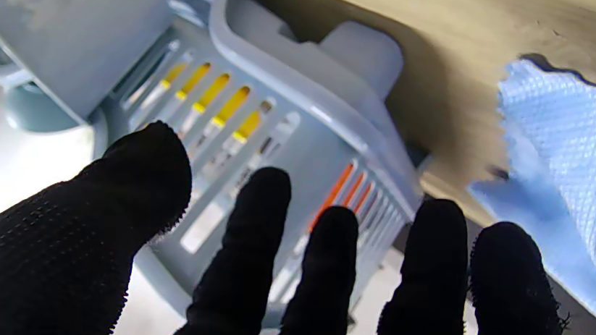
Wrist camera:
how far the point at (146, 79) from the point at (564, 33)
I need it in cm.
25 centimeters
Which has the larger distance to the camera, the point at (106, 100) or the point at (564, 33)?
the point at (106, 100)
In this picture, how far from the camera is the point at (146, 79), in cm?
29 centimeters
Figure out whether the point at (371, 178) or the point at (478, 41) is nearer the camera.
the point at (478, 41)
I want to know how far the point at (217, 116) is from the point at (463, 136). I need it in cm.
18 centimeters
